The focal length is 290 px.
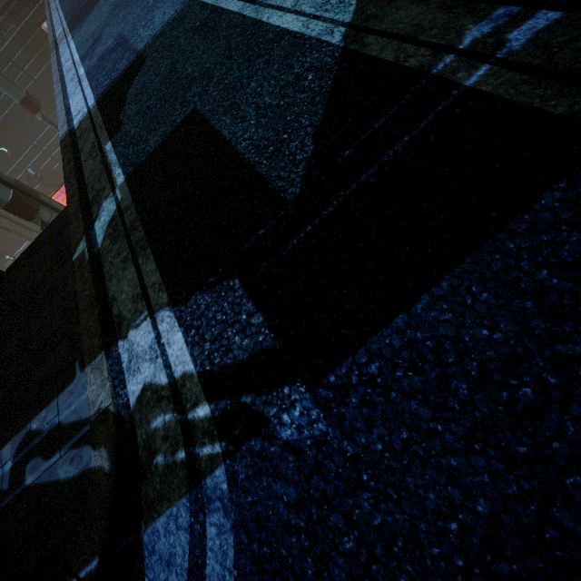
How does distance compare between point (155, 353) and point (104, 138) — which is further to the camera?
point (104, 138)

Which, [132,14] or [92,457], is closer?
[92,457]

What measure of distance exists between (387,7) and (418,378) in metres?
3.34

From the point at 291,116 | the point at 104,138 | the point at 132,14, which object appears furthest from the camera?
the point at 132,14

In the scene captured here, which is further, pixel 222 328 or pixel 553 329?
pixel 222 328

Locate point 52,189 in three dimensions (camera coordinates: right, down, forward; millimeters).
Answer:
(-30839, -13099, 37594)

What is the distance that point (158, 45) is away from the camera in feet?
17.9

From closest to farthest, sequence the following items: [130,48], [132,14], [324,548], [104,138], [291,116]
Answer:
[324,548] < [291,116] < [104,138] < [130,48] < [132,14]

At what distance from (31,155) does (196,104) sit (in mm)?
44320

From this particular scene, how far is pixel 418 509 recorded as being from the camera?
130 centimetres

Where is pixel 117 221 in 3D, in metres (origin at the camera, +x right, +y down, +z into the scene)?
(-2.15, -0.85, 3.62)

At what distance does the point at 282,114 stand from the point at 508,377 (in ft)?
9.27

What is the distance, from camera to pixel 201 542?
1.69 meters

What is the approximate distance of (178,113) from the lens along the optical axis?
13.0ft

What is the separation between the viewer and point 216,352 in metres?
2.15

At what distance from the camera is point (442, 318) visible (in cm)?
154

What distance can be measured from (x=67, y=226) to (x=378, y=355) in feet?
15.8

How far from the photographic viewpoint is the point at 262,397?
1847 millimetres

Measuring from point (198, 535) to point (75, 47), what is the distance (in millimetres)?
13438

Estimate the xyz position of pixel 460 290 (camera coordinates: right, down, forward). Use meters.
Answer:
(0.91, 0.00, 1.55)

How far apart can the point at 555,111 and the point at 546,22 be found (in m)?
0.81

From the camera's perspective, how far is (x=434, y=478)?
4.31ft

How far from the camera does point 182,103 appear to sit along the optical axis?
4.03m
